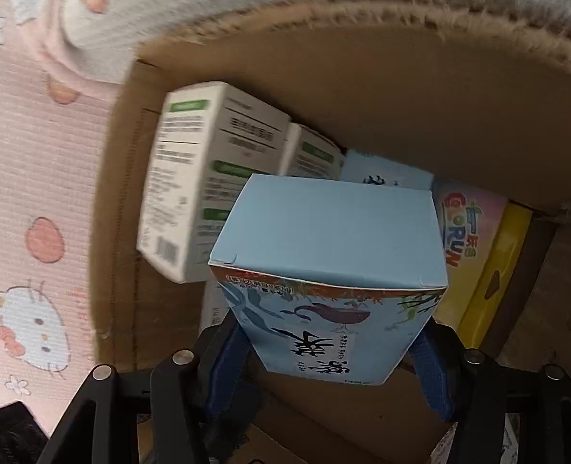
Prompt: Judging by depth only, is the spot at x=290, y=364 nearer to the viewer than the spot at x=401, y=443?
Response: Yes.

Prompt: Judging by depth only, is the spot at x=89, y=364 nearer to the viewer than the spot at x=346, y=336?
Response: No.

Prompt: Judging by depth only, is the spot at x=199, y=312 nearer to the viewer than the spot at x=325, y=348?
Response: No.

Prompt: How far away from the viewer does the spot at x=185, y=54 sit?
Response: 11.5 centimetres.

